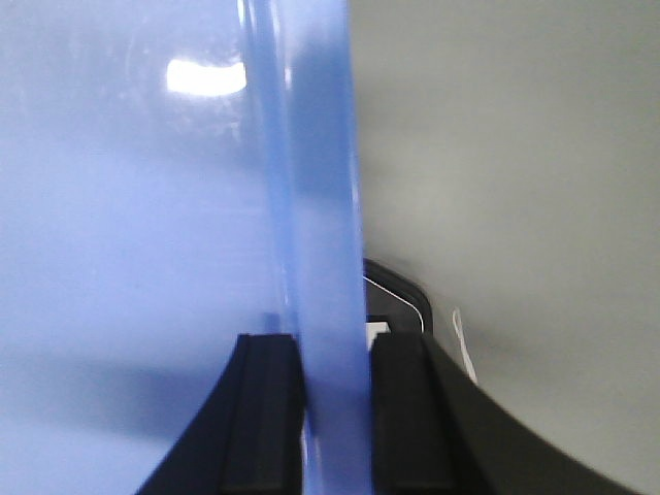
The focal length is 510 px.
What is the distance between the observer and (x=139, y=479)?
15.5 cm

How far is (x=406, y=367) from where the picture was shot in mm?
98

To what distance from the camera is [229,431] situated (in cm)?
8.2

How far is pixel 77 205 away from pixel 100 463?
7.7 cm

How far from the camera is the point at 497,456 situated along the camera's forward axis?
7.0 cm

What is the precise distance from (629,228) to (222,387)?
41.21 inches

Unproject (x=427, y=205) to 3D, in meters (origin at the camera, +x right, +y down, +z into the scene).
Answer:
(0.185, -0.047, 0.961)

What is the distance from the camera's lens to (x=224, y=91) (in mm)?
125

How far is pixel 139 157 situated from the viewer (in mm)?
130

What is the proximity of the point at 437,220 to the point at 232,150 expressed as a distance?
867 mm

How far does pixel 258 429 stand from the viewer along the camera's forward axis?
8.2 cm

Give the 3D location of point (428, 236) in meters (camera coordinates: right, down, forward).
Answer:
(0.192, 0.012, 0.985)

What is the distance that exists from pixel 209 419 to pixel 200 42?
0.282ft

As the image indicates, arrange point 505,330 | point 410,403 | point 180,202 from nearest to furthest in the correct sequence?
point 410,403
point 180,202
point 505,330

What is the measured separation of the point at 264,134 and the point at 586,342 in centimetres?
98.5

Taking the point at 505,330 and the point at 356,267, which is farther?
the point at 505,330

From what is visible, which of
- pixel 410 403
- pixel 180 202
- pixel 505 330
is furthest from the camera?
pixel 505 330

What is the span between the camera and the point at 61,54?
0.126 meters

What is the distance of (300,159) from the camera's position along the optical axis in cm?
10.6

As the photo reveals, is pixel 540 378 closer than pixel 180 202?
No

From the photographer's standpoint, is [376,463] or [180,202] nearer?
[376,463]

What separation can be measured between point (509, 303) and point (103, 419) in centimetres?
91.1

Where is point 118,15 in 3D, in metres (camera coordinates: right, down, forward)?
(-0.050, -0.051, 0.122)
